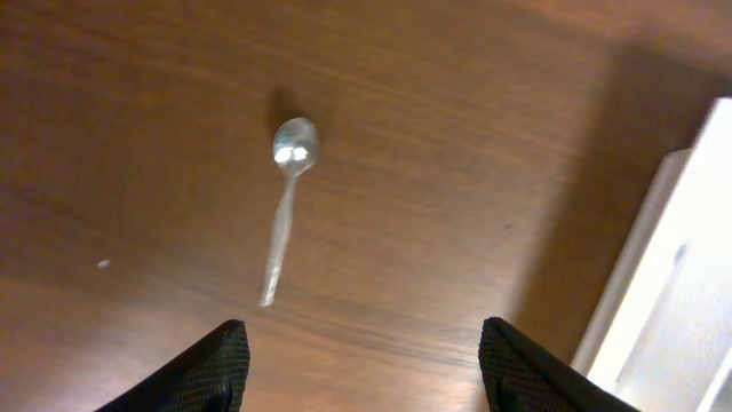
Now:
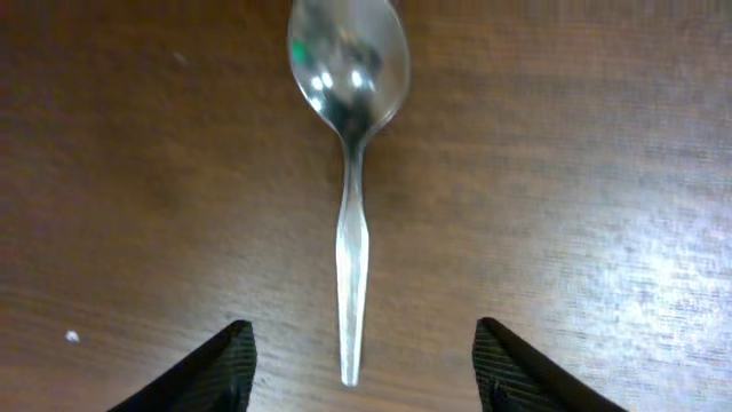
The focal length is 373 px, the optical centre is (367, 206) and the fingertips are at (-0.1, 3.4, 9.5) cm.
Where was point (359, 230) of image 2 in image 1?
[287, 219]
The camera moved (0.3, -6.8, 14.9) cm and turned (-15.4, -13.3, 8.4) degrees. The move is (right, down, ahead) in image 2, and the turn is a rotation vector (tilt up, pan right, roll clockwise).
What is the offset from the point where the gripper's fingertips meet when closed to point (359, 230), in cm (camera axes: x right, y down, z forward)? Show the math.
Match in image 1: (287, 219)
Lens distortion: small
Without the rotation = (287, 219) rotated by (15.4, 13.3, -8.4) degrees = (369, 123)
Parallax in y = 123 - 230 = -107 px
Pixels from centre = 123 - 206 = -83 px
Depth = (focal length · move down - pixels from centre · move ahead) / parallax = (373 · (-6.8) - (-83) · 14.9) / (-107) = (-2536.4 - (-1236.7)) / (-107) = -1299.7 / (-107) = 12.1 cm
Right of the camera = (x - centre x) · depth / focal length = (359 - 367) · 12.1 / 373 = -0.3 cm
Down from the camera = (y - centre y) · depth / focal length = (230 - 206) · 12.1 / 373 = 0.8 cm
Offset = (right, down, depth) - fingertips = (-0.3, 0.8, 12.1) - (-0.1, 3.4, 9.5) = (-0.2, -2.6, 2.6) cm
Between the fingers? no
